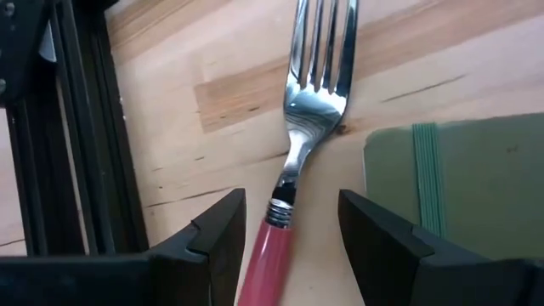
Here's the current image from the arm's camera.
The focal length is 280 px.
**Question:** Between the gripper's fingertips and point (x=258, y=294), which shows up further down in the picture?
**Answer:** point (x=258, y=294)

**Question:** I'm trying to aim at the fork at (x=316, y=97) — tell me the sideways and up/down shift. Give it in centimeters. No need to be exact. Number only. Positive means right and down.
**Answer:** 1, -4

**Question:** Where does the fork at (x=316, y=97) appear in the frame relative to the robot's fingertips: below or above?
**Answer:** above

